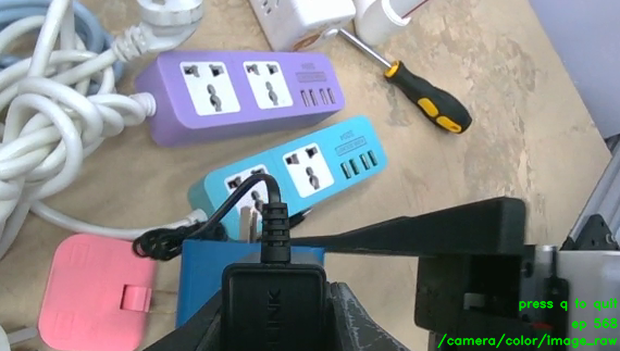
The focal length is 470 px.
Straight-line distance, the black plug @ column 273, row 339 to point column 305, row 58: 27.7 cm.
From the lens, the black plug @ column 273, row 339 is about 11.6 cm away.
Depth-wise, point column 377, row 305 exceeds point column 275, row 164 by 5.3 cm.
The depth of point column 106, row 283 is 26.1 cm.
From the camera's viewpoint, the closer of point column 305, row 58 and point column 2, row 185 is point column 2, row 185.
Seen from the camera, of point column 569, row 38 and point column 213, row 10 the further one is point column 569, row 38.
